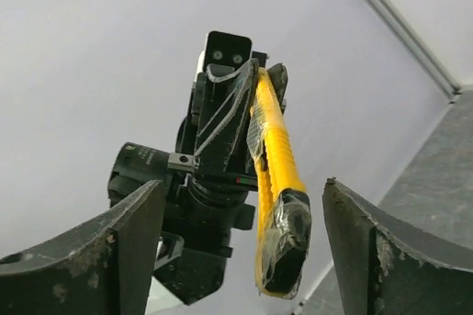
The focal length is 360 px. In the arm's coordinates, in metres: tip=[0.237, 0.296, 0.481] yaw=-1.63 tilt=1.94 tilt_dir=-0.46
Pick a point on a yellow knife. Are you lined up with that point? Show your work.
Yellow knife: at (274, 166)
Going straight down, the gripper lands: below the image
Offset right in the image ≈ 0.023 m
Offset up in the image ≈ -0.026 m, ignoring height (the point only appears above the landing spot because of the viewpoint)
Image right, in the arm's axes = (cos(yaw), sin(yaw)) = (cos(-1.63), sin(-1.63)) = (-0.059, -0.998)
Image up, in the arm's axes = (-sin(yaw), cos(yaw)) = (0.998, -0.059)
Move = offset right × image right + offset up × image up = 0.023 × (-0.059, -0.998) + (-0.026) × (0.998, -0.059) = (-0.027, -0.021) m
Target = tip + move = (0.237, 0.296) + (-0.027, -0.021) = (0.210, 0.275) m
Length of the move = √((-0.027)² + (-0.021)²) = 0.034 m
Lined up (within 0.02 m)? 0.034 ≥ 0.02, so no
